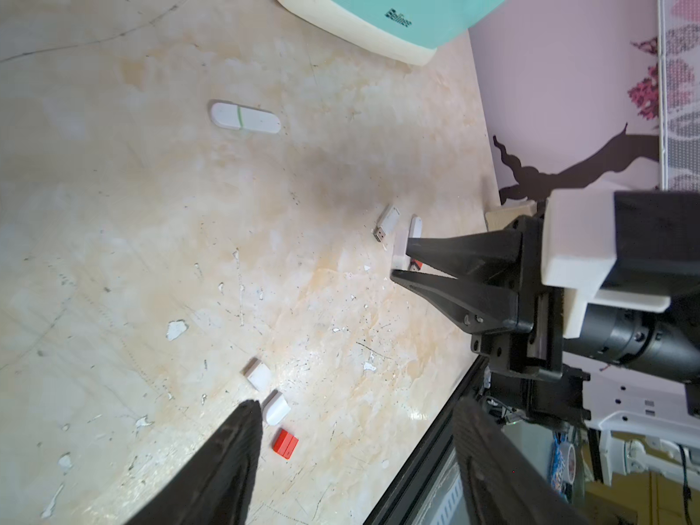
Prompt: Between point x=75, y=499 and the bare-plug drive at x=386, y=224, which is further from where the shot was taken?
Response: It's the bare-plug drive at x=386, y=224.

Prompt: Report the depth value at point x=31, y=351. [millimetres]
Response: Estimated at 162 mm.

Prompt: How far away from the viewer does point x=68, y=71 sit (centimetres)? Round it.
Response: Its depth is about 17 cm.

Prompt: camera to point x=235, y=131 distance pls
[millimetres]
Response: Estimated at 244 mm.

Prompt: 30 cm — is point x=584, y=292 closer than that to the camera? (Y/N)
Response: Y

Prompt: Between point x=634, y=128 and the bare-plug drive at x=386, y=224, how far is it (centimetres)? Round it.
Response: Roughly 53 cm in a straight line.

